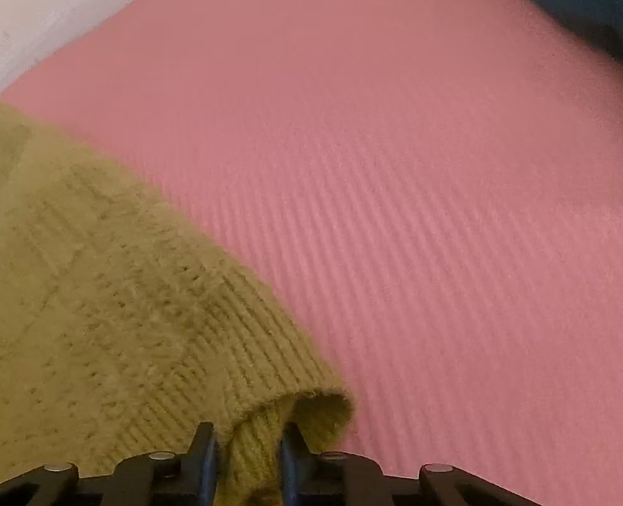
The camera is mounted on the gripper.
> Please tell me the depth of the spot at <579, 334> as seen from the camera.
139mm.
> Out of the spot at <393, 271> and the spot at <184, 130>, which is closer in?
The spot at <393, 271>.
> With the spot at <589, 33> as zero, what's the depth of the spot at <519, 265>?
-47mm.
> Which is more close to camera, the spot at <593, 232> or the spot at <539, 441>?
The spot at <539, 441>.
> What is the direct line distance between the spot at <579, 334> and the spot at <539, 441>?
38mm.
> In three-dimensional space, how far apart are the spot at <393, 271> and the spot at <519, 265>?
49mm.
